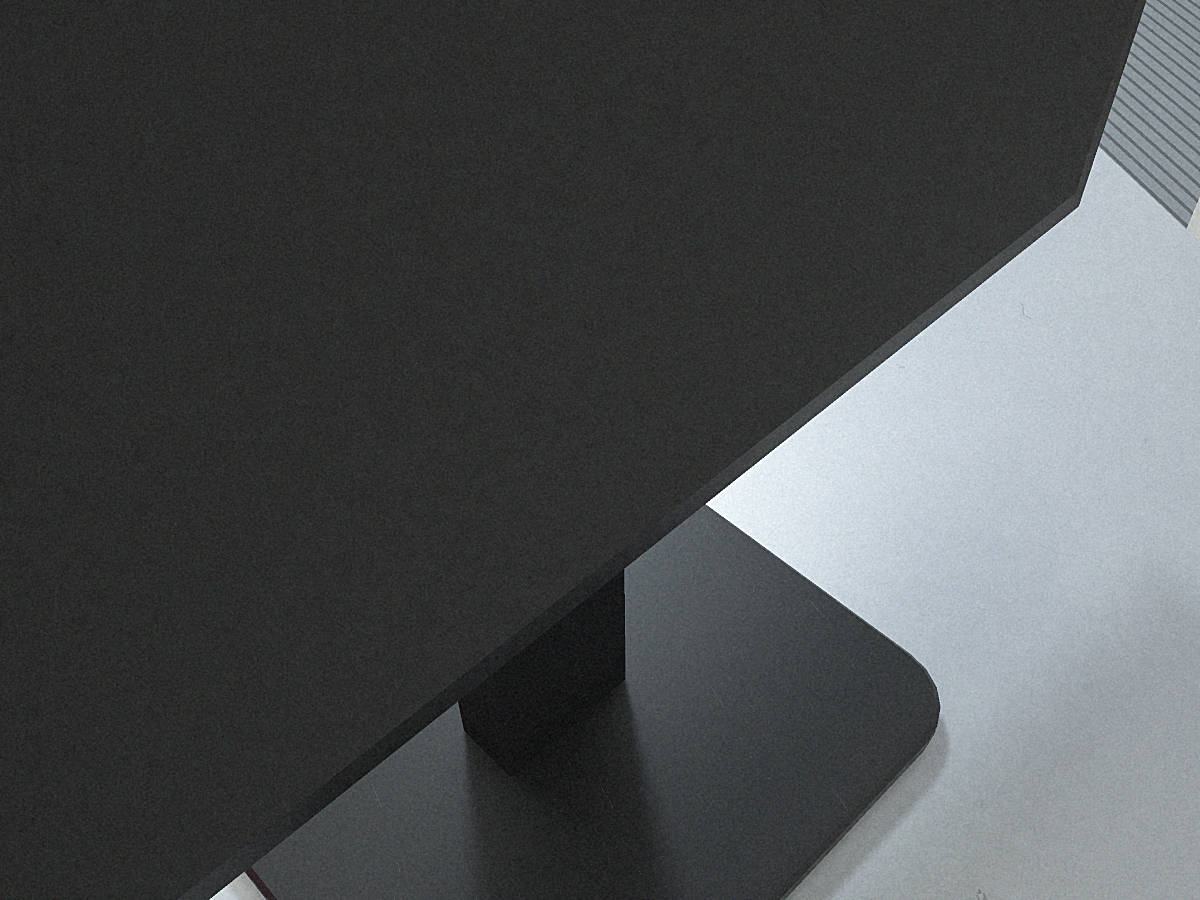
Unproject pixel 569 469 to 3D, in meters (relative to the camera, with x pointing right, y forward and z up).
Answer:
(-0.008, 0.306, -0.005)

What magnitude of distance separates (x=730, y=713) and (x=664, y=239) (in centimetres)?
20.1

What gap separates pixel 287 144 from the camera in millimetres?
191

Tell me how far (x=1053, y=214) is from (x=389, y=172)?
0.333 m

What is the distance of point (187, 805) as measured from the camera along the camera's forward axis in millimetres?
266

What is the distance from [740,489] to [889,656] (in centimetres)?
10.2

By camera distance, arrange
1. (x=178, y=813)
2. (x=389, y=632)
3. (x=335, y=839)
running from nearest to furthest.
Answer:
1. (x=178, y=813)
2. (x=389, y=632)
3. (x=335, y=839)

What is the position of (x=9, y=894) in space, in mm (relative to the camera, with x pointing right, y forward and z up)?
(-119, 239, -89)

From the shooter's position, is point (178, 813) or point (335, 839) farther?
point (335, 839)

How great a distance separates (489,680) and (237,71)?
0.226m

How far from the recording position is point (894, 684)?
16.76 inches

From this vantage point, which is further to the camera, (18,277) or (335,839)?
(335,839)

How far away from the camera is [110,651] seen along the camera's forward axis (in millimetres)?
223

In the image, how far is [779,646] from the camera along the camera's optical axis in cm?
43.8

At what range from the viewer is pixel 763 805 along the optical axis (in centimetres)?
39.6

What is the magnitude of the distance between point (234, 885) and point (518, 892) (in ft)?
0.313

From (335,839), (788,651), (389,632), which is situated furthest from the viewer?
(788,651)

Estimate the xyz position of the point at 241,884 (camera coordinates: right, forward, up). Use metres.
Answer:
(-0.118, 0.392, -0.143)

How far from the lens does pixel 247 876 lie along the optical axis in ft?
1.291

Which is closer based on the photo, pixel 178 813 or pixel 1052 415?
pixel 178 813

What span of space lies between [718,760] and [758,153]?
21.3cm

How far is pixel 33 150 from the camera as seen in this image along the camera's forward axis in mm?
162

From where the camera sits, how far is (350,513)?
25.2 cm
